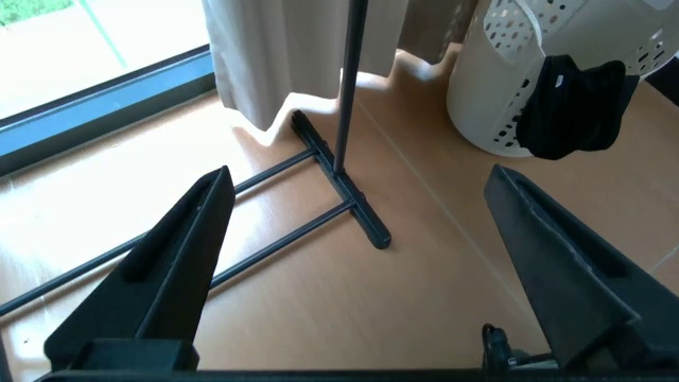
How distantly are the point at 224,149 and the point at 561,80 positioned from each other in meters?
0.718

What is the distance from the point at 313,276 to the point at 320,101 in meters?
0.465

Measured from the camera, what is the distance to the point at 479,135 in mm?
848

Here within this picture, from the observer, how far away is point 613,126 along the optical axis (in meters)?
0.580

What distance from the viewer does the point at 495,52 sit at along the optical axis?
2.174 ft

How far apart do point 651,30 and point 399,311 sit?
79.0 cm

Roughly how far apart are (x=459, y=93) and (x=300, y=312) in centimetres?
62.2

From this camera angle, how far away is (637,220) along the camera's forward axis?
83.9cm

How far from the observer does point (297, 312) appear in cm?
70.9

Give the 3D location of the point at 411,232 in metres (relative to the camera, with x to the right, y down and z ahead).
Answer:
(0.169, 0.097, 0.796)

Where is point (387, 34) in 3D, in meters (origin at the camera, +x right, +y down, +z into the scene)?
(0.122, -0.373, 0.835)

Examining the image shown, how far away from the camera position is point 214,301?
707mm

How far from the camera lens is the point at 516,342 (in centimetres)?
69.8

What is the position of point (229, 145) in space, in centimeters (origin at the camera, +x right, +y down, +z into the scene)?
(-26.6, -11.0, 86.8)

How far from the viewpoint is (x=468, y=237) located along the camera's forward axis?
799mm

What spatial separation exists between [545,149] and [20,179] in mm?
1120

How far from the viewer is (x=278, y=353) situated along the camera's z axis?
2.211ft

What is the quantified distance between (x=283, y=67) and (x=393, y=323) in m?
0.604
